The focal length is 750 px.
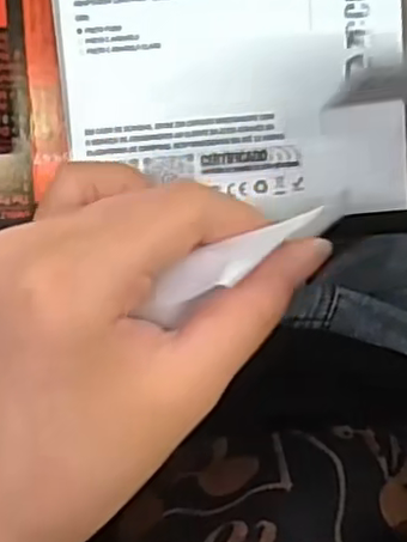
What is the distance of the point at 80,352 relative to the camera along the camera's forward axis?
163 millimetres

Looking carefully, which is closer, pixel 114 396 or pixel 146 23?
pixel 114 396

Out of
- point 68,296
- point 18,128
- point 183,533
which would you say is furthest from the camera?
point 18,128

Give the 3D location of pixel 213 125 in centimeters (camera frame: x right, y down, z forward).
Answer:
(0.3, -4.8, 24.7)

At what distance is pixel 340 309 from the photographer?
42.1 centimetres

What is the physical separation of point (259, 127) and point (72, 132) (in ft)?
0.20

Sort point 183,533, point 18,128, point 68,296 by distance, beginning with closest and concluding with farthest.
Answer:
point 68,296, point 183,533, point 18,128

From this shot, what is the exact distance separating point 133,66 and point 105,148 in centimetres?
2.8

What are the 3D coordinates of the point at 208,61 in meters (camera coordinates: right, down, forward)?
(0.002, -0.068, 0.245)

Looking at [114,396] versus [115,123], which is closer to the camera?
[114,396]

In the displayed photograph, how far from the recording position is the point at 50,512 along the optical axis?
7.05 inches

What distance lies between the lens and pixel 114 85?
0.791 ft

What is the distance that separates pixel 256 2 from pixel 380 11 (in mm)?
41

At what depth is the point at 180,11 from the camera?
0.24 meters

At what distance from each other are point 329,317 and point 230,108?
20.0cm

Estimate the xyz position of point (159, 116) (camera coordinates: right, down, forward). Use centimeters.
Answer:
(-1.4, -5.0, 24.4)

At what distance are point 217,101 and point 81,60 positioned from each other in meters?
0.05

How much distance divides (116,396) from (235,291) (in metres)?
0.04

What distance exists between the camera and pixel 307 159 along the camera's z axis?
0.829 ft

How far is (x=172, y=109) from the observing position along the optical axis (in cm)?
24.4

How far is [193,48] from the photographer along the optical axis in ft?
0.80

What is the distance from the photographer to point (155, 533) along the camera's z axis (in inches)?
9.17

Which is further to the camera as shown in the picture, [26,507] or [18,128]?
[18,128]
